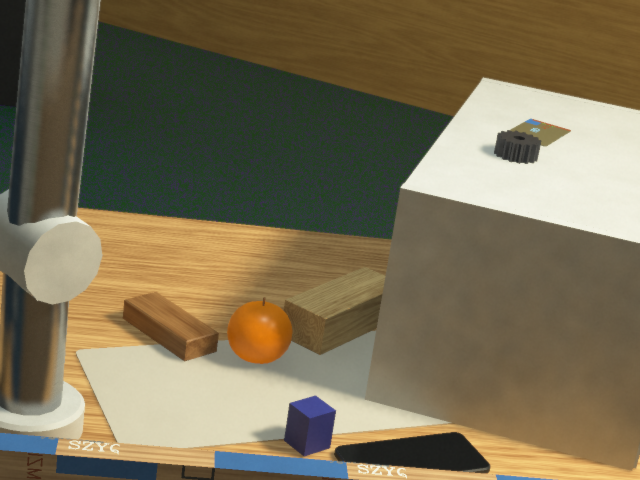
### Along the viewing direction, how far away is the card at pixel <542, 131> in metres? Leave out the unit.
1.65

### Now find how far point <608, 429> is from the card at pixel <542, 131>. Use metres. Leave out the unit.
0.39

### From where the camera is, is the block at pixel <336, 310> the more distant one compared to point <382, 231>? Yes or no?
No

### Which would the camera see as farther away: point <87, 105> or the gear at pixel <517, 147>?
gear at pixel <517, 147>

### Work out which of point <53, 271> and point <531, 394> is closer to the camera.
point <53, 271>

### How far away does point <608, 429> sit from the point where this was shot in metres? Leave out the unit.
1.44

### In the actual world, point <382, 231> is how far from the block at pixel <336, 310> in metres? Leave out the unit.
2.32

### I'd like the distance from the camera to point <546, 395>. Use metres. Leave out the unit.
1.45

